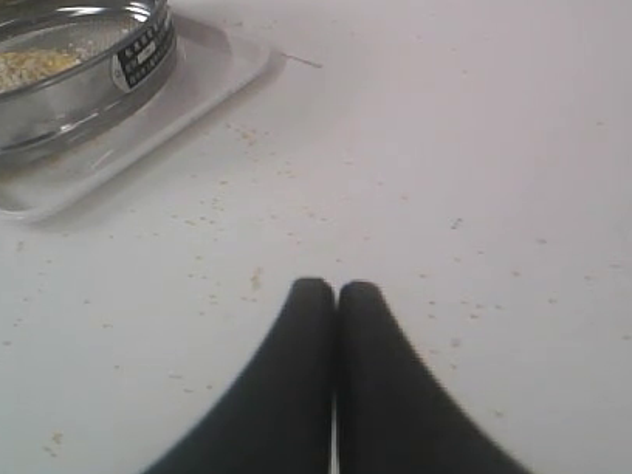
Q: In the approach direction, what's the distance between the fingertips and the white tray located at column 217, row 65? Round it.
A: Approximately 0.39 meters.
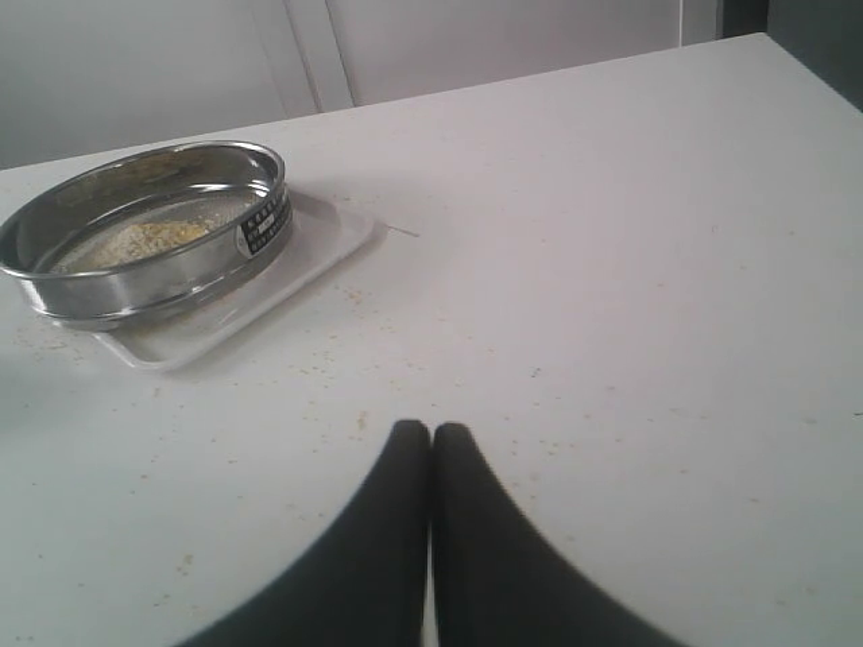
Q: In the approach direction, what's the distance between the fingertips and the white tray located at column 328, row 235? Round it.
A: Approximately 0.39 meters.
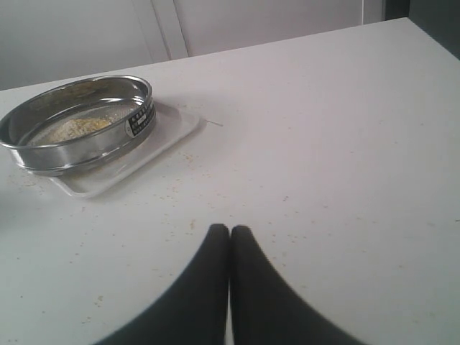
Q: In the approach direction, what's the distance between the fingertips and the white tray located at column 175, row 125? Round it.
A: Approximately 0.39 meters.
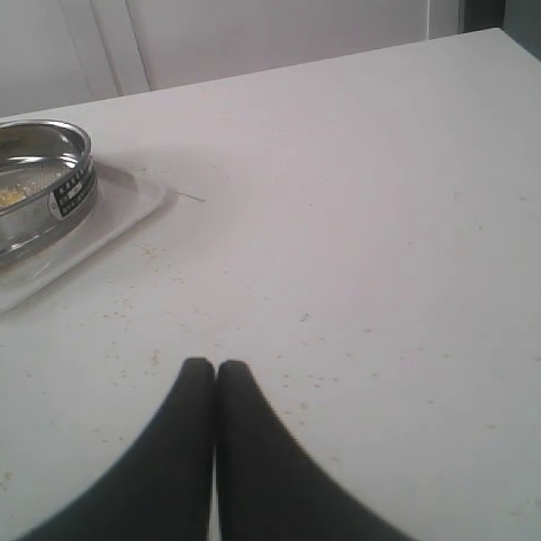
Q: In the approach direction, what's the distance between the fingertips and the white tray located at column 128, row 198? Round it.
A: Approximately 0.39 meters.
